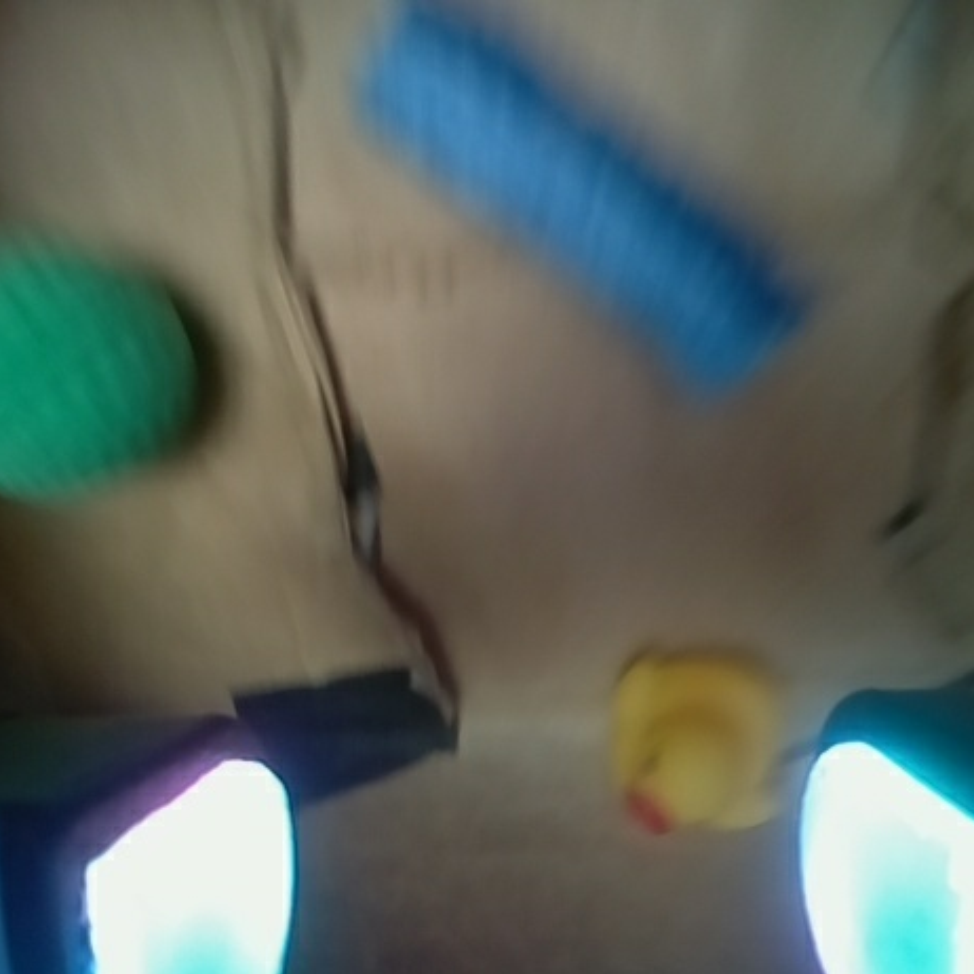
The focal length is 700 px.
Tell me the width of the duck in the real world. No need to be exact. 4 cm
How far does the duck lie from the point of view of this shot? No need to be exact. 15 cm
